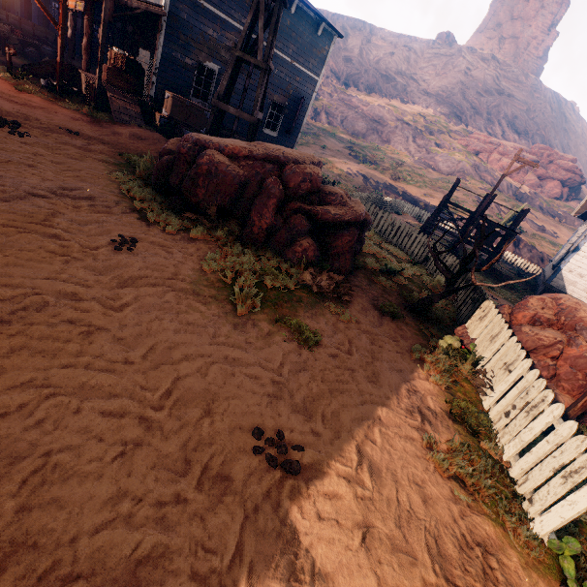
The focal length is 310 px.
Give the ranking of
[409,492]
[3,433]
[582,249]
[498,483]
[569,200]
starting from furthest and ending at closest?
[569,200] → [582,249] → [498,483] → [409,492] → [3,433]

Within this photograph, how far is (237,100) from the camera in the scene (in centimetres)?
1483

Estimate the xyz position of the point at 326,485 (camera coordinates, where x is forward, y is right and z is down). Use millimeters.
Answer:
(2686, 291, 1677)

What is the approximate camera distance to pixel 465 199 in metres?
33.9

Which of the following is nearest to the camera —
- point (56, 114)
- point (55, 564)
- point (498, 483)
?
point (55, 564)

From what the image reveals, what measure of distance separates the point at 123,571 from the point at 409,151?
53.9 metres

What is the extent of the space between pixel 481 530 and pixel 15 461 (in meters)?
3.89

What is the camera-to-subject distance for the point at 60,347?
2870 millimetres

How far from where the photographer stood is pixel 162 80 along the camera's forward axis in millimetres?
12729

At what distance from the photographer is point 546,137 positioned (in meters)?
61.4

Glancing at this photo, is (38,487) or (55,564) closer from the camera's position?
(55,564)

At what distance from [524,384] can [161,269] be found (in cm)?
540

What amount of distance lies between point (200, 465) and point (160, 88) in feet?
49.3

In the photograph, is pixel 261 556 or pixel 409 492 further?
pixel 409 492

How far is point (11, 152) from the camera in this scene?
6.08 m

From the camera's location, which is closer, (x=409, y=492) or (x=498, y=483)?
(x=409, y=492)

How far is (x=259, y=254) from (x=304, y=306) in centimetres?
165

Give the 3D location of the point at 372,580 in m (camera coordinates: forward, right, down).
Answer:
(2.20, 0.57, 2.06)

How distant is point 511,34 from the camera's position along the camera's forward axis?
68413 millimetres

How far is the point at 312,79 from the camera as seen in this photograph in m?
16.4

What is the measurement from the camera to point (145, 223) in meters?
5.69

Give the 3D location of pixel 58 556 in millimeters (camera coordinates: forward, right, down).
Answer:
(1739, -1313, 1471)

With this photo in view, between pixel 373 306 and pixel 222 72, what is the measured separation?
13.3 m
